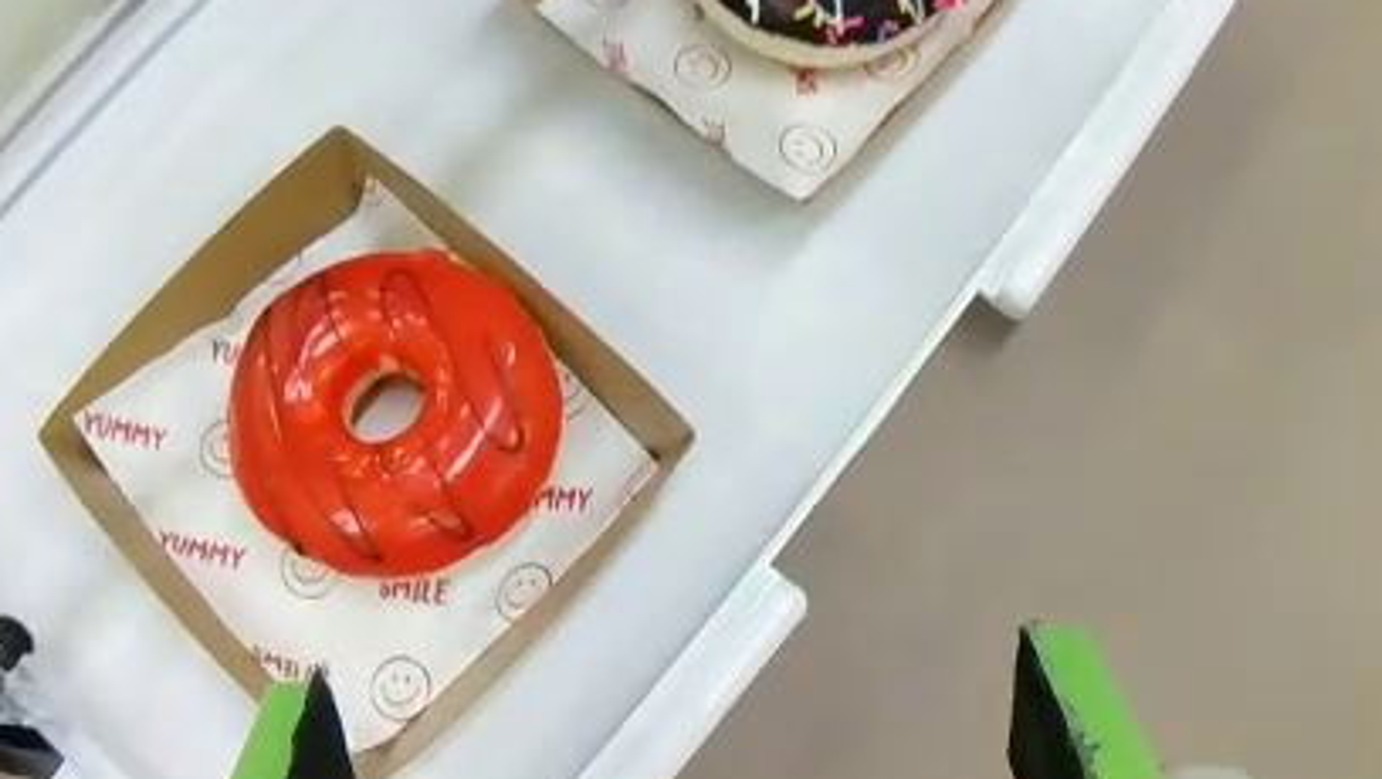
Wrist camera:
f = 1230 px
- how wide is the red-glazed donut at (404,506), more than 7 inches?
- No
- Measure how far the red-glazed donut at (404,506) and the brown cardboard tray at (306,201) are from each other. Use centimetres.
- 10.3 centimetres
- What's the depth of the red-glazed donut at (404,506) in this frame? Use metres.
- 0.311 metres
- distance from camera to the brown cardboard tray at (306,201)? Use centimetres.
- 35.7 centimetres
